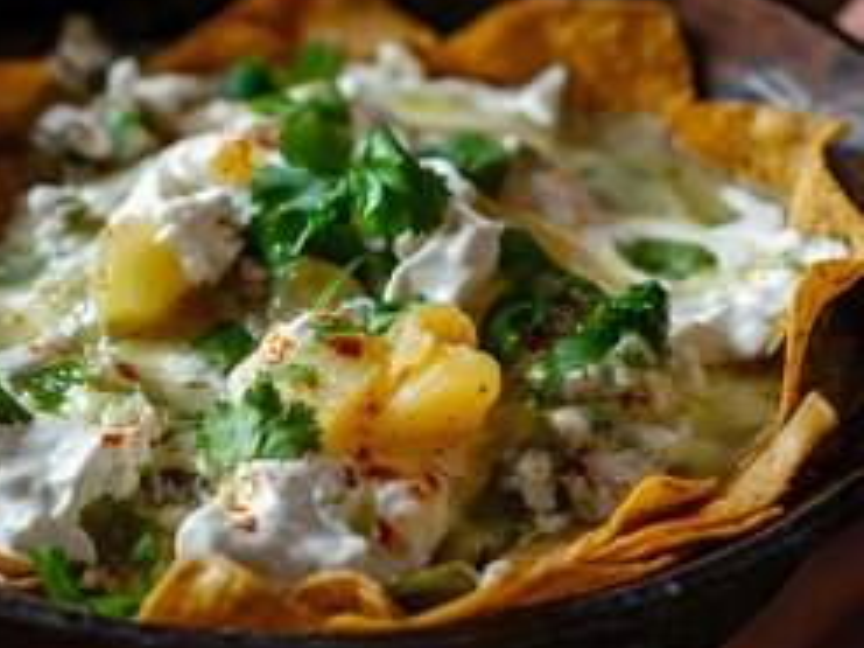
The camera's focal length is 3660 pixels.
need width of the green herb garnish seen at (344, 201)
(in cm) About 4.4 cm, judging by the image.
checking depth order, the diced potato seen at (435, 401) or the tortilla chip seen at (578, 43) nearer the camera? The diced potato is closer to the camera.
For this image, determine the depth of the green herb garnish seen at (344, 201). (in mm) Approximately 821 mm.
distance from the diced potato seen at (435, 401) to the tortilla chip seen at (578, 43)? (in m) It's about 0.174 m.
